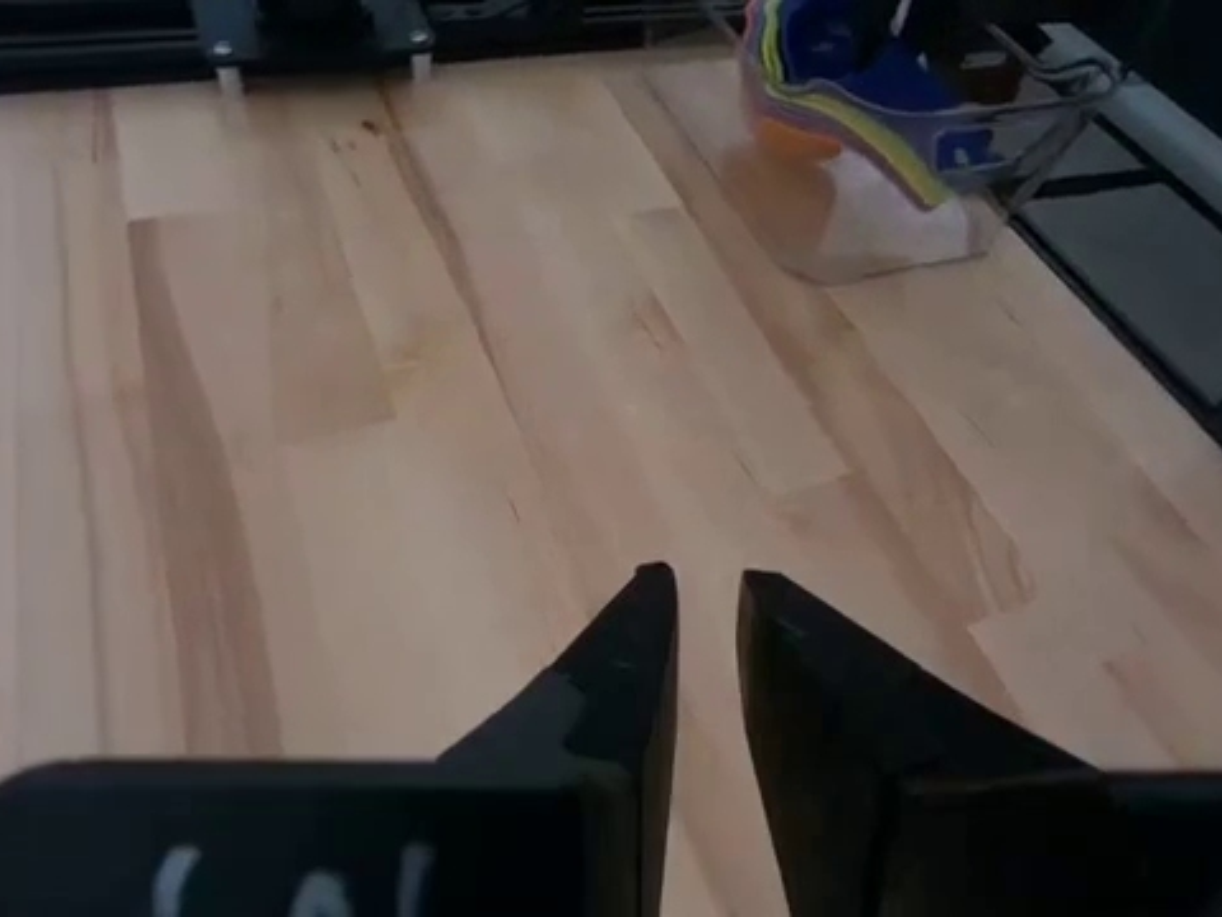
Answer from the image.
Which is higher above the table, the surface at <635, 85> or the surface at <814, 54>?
The surface at <814, 54>.

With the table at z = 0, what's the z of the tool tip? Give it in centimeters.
Roughly 18.2 cm.

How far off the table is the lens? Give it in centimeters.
Roughly 27.9 cm.

